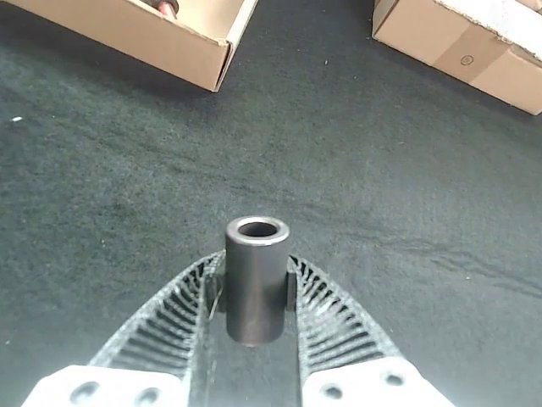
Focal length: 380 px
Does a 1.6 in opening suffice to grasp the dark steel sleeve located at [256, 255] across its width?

Yes.

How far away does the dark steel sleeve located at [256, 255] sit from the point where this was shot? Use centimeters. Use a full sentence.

In camera coordinates, the dark steel sleeve located at [256, 255] has a depth of 11.1 cm.

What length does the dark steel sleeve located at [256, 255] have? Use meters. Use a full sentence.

Measured end to end, the dark steel sleeve located at [256, 255] is approximately 0.042 m.

